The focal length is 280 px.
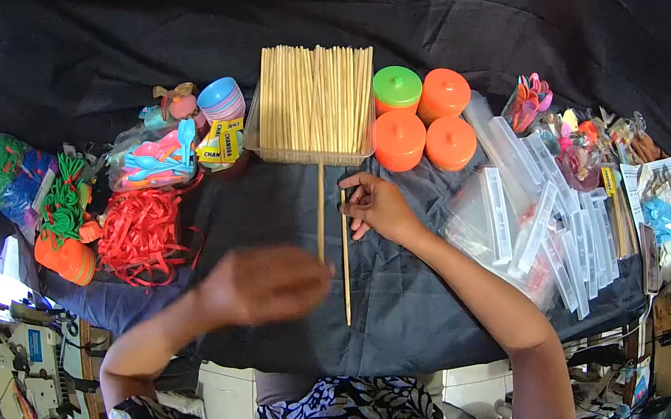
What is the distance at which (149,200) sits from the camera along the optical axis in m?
0.351

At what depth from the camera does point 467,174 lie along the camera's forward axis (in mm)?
417

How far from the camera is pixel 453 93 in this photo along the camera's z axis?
1.296 ft

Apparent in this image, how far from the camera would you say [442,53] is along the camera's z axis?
0.415 meters

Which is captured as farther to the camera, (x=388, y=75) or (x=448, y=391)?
(x=448, y=391)

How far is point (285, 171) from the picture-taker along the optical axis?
42.6 centimetres

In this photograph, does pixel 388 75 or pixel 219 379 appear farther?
pixel 219 379

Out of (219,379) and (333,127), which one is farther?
(219,379)

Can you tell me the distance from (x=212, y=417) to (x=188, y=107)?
1198 mm

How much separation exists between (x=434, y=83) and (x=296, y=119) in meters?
0.232

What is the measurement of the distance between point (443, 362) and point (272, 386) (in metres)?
0.311

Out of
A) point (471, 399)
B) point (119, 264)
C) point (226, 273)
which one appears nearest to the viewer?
point (226, 273)

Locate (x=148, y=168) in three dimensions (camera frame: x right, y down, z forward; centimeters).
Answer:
(-30.8, -6.6, 37.2)

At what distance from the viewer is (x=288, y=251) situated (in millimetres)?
238

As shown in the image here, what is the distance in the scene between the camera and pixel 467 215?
383mm

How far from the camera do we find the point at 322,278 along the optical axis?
0.230m

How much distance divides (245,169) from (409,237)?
10.83 inches

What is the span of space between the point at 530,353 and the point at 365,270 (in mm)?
250

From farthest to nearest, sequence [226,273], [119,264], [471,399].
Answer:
[471,399], [119,264], [226,273]

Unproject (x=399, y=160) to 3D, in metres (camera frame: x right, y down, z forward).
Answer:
(0.096, -0.073, 0.400)

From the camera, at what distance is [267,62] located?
40.4 centimetres

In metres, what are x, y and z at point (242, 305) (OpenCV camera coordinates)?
(-0.074, 0.077, 0.201)

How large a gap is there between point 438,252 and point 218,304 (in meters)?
0.251
